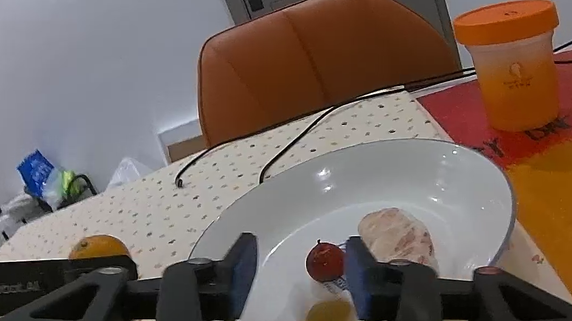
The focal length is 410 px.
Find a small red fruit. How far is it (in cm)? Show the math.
Location: (325, 259)
Endpoints: (324, 242), (324, 282)
Size in pixels = 282 - 242 = 40 px
Physical size ≈ 2.5 cm
Depth = focal length × physical size / size in pixels = 410 × 2.5 / 40 = 25.6 cm
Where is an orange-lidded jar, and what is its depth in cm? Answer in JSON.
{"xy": [508, 37], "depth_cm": 29.8}
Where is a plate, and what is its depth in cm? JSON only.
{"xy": [447, 185], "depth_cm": 26.2}
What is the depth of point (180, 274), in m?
0.088
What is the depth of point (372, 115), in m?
0.496
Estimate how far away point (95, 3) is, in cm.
161.3
